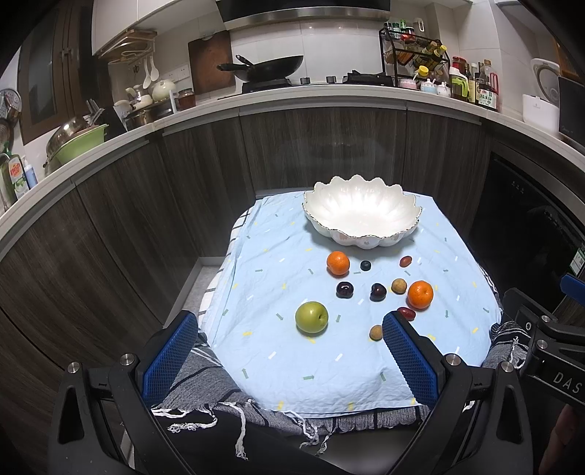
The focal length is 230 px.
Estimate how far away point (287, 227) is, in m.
0.552
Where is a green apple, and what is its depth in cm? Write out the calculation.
Location: (312, 316)
Edge pixels: (295, 321), (328, 315)
Apparent size = sqrt((328 - 295)**2 + (321 - 315)**2) = 34 px
True size ~ 4.9 cm
Depth = focal length * true size / apparent size = 230 * 4.9 / 34 = 33.1 cm
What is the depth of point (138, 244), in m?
0.688
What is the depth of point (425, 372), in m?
0.061
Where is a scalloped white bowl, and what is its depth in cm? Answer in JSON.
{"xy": [361, 219], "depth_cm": 54.7}
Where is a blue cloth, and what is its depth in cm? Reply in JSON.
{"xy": [270, 350], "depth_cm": 30.9}
